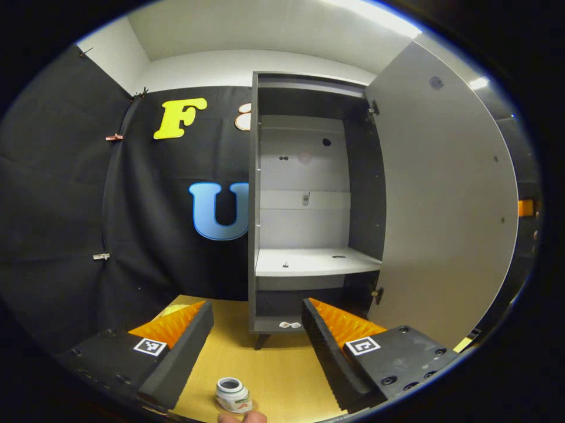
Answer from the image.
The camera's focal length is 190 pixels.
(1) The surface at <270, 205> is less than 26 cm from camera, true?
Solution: no
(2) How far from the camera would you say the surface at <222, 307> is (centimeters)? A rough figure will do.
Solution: 67 cm
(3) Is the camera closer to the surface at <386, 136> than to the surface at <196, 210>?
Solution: yes
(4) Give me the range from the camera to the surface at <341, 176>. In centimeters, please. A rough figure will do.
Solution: 68 cm
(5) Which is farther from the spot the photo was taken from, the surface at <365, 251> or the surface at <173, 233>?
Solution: the surface at <173, 233>
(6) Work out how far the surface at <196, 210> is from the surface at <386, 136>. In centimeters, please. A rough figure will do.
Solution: 76 cm
